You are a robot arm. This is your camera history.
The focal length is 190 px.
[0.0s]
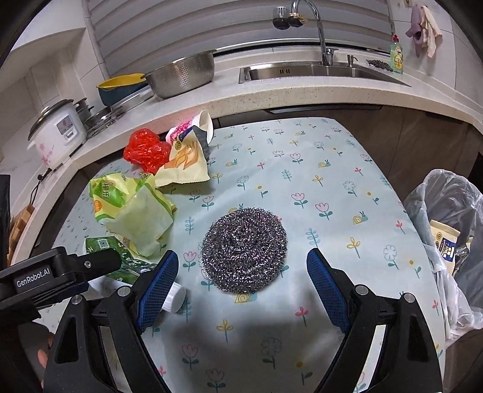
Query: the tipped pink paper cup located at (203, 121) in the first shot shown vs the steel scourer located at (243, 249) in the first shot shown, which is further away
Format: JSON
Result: {"answer": "tipped pink paper cup"}
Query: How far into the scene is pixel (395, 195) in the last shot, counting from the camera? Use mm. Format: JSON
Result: {"answer_mm": 174}
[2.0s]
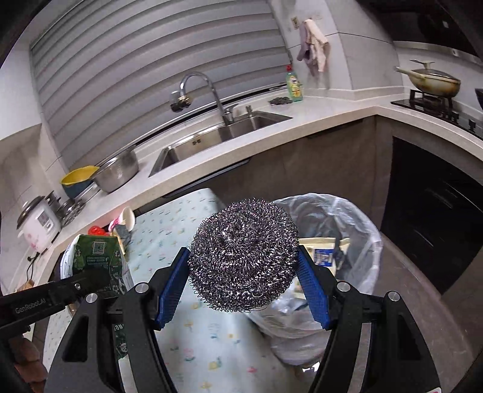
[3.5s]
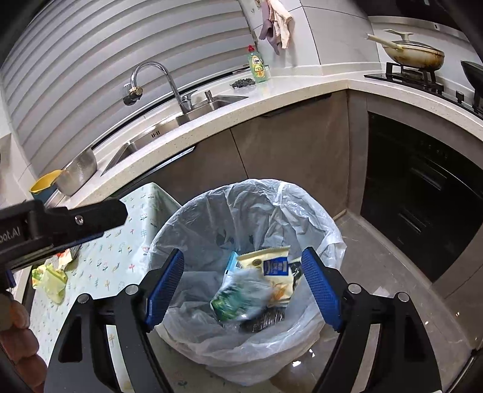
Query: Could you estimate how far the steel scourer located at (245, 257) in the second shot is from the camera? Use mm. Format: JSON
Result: {"answer_mm": 96}
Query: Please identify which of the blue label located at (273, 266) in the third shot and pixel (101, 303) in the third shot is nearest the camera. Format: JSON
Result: {"answer": "pixel (101, 303) in the third shot"}
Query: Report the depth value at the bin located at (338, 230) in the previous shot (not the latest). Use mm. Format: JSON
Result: {"answer_mm": 338}
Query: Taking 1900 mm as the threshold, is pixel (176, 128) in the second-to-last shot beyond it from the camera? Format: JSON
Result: {"answer": false}
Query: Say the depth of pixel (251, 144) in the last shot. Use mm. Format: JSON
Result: {"answer_mm": 550}
